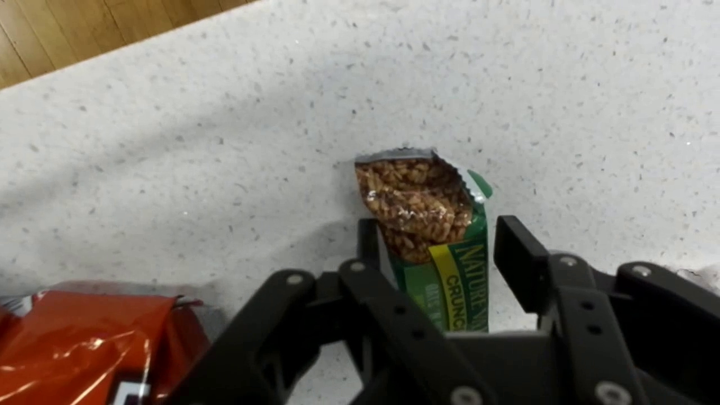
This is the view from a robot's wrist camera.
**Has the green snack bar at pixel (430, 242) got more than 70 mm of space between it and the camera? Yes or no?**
yes

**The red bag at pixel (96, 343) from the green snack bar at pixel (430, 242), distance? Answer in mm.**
128

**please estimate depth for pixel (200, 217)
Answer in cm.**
16.8

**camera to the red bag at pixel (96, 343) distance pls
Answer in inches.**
5.8

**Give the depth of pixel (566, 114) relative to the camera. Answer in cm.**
16.9

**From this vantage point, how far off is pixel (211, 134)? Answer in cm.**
15.7

